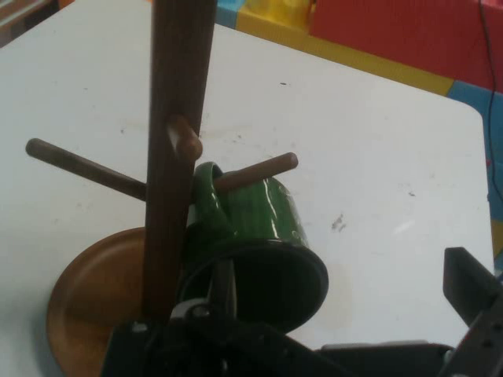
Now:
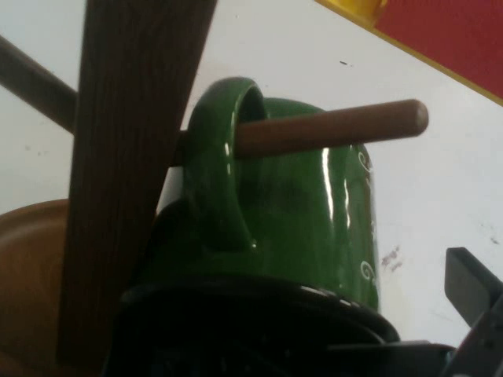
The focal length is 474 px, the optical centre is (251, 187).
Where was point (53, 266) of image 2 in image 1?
[123, 274]
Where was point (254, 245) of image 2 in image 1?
[235, 232]
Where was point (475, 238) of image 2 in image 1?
[397, 195]
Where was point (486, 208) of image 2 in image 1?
[404, 172]
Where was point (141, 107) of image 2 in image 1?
[172, 187]
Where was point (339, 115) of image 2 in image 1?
[259, 167]
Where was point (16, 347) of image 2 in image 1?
[115, 324]
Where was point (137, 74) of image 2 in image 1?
[170, 175]
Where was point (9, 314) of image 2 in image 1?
[106, 307]
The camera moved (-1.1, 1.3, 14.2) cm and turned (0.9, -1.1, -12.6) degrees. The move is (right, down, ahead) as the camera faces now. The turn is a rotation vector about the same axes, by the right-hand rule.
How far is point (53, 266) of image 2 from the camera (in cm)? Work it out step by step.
Same point in image 1: (123, 274)
Lens distortion: small
With the camera's turn undone = (123, 274) rotated by (-0.9, 1.1, 12.6) degrees = (116, 252)
Disparity in x = 116 - 53 = 63 px
Pixels from centre = 116 - 251 = -135 px
Depth = (focal length * move right - pixels from centre * move ahead) / disparity = (474 * (-1.1) - (-135) * 14.2) / 63 = (-521.4 - (-1917)) / 63 = 1395.6 / 63 = 22.2 cm
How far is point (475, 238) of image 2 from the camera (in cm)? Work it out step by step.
Same point in image 1: (397, 195)
Lens distortion: small
With the camera's turn undone = (397, 195) rotated by (-0.9, 1.1, 12.6) degrees = (401, 235)
Disparity in x = 401 - 475 = -74 px
Pixels from centre = 401 - 251 = 150 px
Depth = (focal length * move right - pixels from centre * move ahead) / disparity = (474 * (-1.1) - 150 * 14.2) / (-74) = (-521.4 - 2130) / (-74) = -2651.4 / (-74) = 35.8 cm
